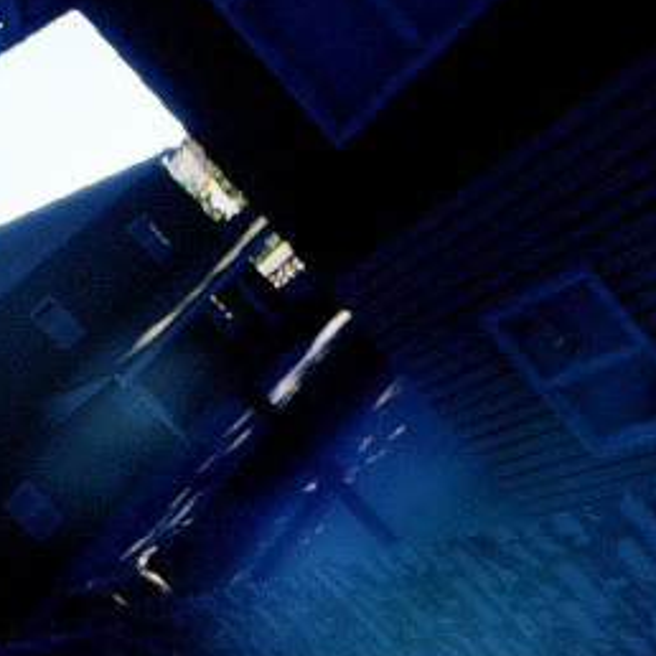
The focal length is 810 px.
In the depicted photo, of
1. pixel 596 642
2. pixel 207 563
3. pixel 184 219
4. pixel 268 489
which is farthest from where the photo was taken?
pixel 184 219

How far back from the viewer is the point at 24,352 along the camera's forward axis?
24.2m

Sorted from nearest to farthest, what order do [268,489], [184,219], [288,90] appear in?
[288,90] < [268,489] < [184,219]

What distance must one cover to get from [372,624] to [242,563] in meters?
8.67

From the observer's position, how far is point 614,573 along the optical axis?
13.8 ft

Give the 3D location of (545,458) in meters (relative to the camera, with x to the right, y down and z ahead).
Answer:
(1.90, 1.21, 7.50)

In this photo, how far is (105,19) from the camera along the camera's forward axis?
701cm

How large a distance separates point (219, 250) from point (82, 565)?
10.7 metres

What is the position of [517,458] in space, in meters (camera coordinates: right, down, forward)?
(1.70, 1.24, 7.66)

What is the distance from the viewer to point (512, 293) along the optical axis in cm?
666

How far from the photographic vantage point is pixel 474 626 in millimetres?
5119

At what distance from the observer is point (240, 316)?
1161 inches

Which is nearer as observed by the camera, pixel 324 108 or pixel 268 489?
pixel 324 108

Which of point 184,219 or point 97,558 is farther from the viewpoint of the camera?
point 184,219

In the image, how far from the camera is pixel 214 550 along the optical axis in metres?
14.4

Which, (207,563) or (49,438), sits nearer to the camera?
(207,563)

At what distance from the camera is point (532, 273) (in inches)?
255

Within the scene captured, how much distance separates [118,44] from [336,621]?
503 centimetres

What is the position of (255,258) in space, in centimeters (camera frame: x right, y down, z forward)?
(-691, -591, 7589)

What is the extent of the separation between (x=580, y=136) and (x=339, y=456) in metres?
10.7

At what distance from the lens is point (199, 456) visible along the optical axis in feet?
67.5

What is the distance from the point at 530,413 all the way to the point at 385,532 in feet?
13.7

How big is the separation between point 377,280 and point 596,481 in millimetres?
2591
